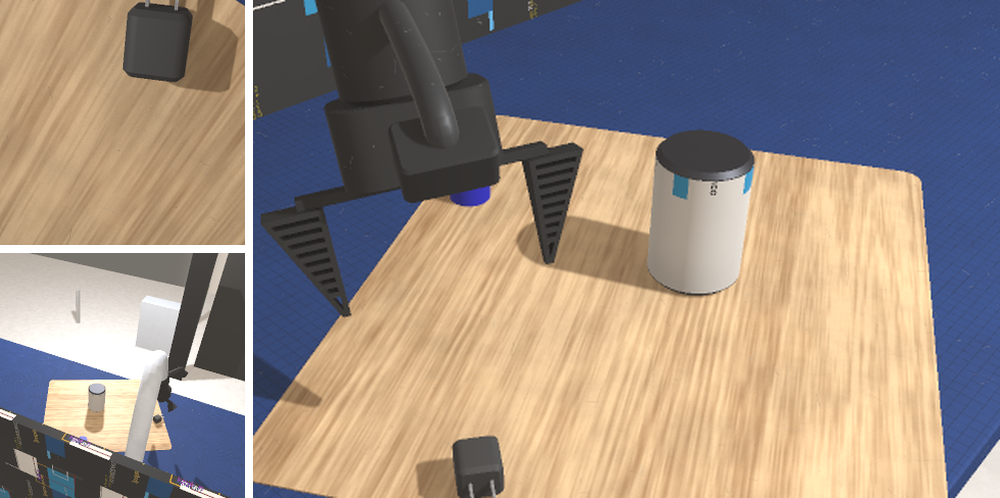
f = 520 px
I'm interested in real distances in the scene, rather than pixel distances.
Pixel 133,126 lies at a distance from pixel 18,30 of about 2.9 in.
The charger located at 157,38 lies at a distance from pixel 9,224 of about 5.7 in.
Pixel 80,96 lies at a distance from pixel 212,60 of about 2.7 in.
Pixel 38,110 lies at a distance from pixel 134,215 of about 3.0 in.
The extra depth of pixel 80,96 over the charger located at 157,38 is 1.7 in.
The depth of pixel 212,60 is 9.7 in.
